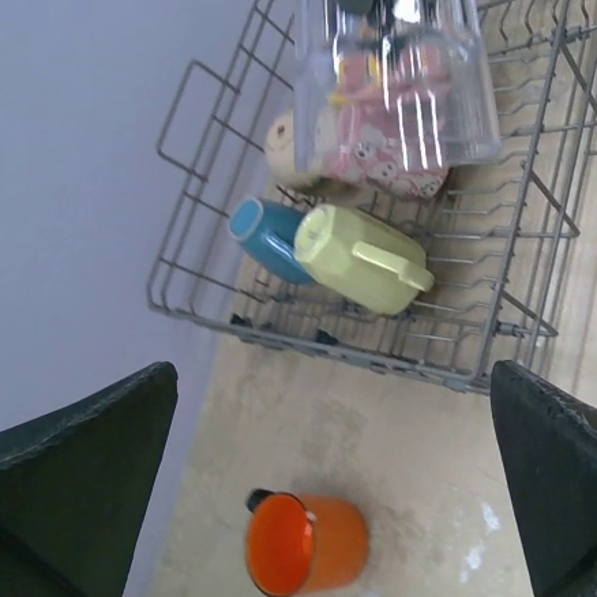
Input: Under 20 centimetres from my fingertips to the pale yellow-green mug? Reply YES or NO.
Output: NO
